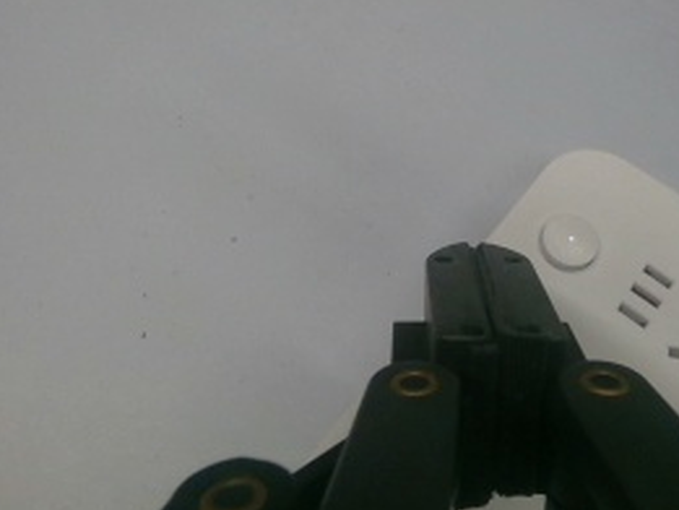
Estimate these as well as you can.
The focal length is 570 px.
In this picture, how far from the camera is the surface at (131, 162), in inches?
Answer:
7.3 inches
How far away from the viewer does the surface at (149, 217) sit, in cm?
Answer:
17.9 centimetres
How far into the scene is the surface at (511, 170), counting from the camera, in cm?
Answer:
17.7 centimetres
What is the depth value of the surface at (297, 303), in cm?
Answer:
16.5 centimetres
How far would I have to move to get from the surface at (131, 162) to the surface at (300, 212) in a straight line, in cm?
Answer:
5.7 centimetres
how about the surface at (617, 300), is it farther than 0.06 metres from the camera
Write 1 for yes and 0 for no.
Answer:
1
